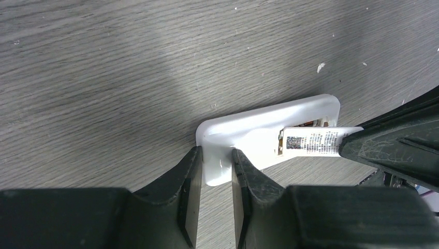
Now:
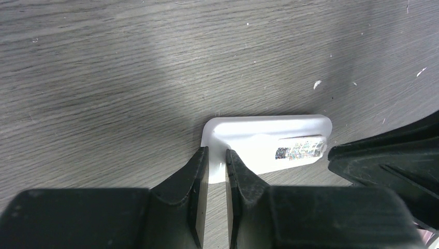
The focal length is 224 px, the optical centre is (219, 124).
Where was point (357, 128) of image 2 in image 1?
[373, 112]
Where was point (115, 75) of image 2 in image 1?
[101, 72]
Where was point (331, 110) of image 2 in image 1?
[339, 94]
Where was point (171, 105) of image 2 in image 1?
[163, 99]
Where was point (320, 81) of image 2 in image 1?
[324, 64]
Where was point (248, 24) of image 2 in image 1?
[237, 9]
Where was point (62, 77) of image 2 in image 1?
[48, 77]
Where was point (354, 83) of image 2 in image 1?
[364, 63]
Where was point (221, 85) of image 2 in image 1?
[215, 75]
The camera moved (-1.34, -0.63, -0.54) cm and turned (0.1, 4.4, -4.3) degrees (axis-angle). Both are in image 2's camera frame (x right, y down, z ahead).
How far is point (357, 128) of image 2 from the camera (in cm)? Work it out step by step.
In image 1: (373, 112)
Lens distortion: small
Corrected for the turn = (373, 112) rotated by (-0.1, -4.4, 4.3) degrees = (349, 123)
Shift in x = 349 - 357 = -8 px, too small to triangulate
Depth by eye ≈ 28.3 cm
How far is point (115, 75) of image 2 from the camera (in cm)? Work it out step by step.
In image 1: (101, 72)
Lens distortion: small
Corrected for the turn = (101, 72) rotated by (-0.1, -4.4, 4.3) degrees = (83, 60)
Shift in x = 83 - 115 = -32 px
Pixels from centre = 83 - 219 = -136 px
Depth = (focal length · move right - pixels from centre · move ahead) / shift = (224 · (-1.34) - (-136) · (-0.54)) / (-32) = (-300.16 - 73.44) / (-32) = -373.6 / (-32) = 11.7 cm
